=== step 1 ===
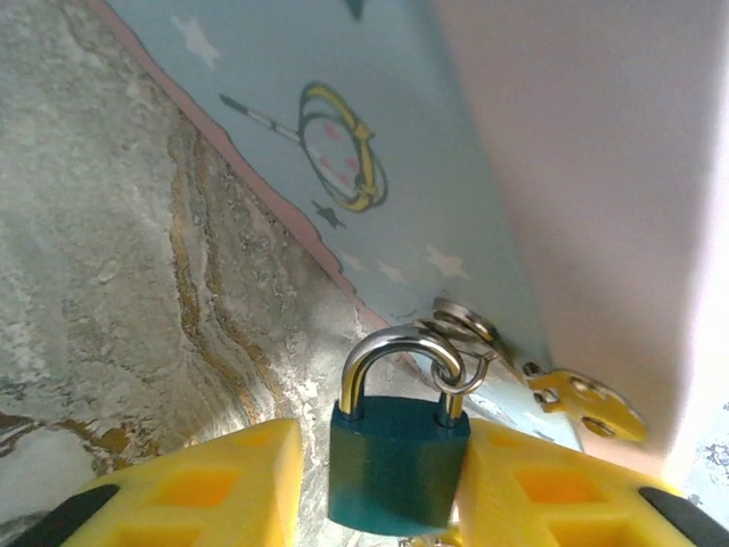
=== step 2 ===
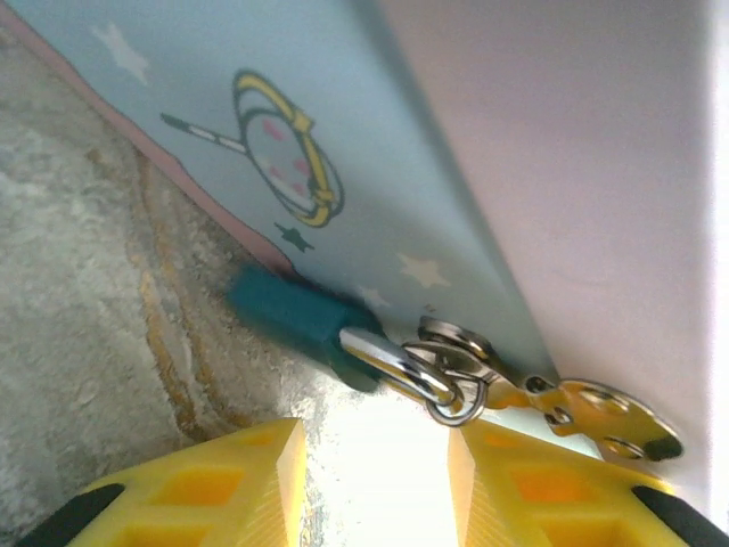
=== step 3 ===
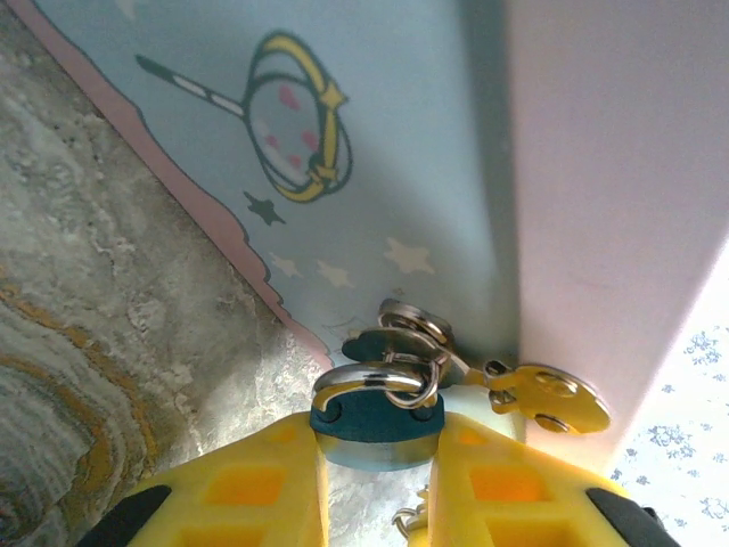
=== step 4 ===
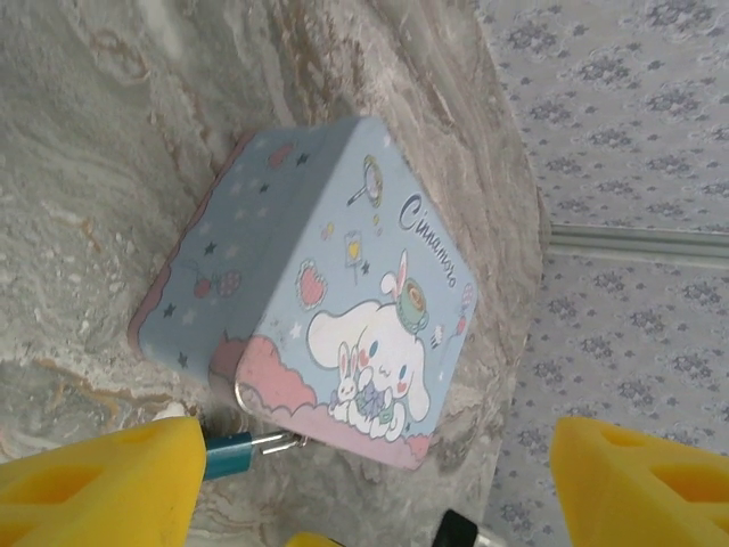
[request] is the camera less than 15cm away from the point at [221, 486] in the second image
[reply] Yes
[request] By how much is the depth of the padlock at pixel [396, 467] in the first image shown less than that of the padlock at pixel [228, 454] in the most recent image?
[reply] 14.1cm
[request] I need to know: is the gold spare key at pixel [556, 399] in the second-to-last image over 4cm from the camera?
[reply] Yes
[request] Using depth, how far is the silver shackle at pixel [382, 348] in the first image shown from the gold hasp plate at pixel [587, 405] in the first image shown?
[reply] 3.5cm
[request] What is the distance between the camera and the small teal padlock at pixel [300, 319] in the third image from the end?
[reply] 7.7cm
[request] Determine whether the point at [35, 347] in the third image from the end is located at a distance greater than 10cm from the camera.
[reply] No
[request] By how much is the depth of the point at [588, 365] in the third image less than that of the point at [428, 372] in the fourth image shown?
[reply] 20.1cm
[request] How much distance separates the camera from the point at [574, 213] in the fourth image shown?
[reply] 75.9cm
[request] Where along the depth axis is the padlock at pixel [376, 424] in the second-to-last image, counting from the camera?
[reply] 8.2cm
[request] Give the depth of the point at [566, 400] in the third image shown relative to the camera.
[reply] 6.8cm
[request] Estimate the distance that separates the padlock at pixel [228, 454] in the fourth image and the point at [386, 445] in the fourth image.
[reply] 8.0cm
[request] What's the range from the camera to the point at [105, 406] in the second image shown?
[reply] 7.2cm
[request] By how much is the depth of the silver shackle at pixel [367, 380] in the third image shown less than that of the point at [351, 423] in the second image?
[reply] 3.8cm
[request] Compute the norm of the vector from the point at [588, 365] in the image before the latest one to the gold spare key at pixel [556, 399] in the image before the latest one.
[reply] 1.0cm
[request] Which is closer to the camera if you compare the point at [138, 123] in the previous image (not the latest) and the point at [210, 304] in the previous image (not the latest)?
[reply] The point at [138, 123] in the previous image (not the latest)
